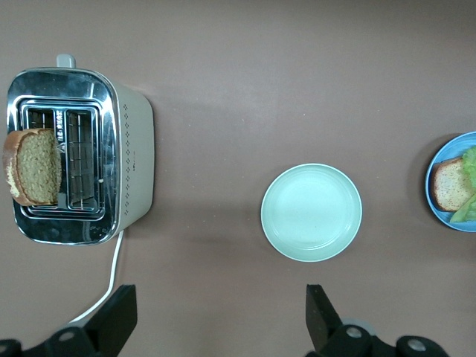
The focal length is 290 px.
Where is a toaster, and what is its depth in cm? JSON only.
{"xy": [101, 120], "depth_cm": 39.0}
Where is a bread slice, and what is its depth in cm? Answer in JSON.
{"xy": [32, 161], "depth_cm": 37.4}
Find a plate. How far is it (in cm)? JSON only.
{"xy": [311, 207], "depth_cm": 58.2}
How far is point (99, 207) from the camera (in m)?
0.408
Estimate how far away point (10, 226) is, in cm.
59.7
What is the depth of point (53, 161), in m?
0.406
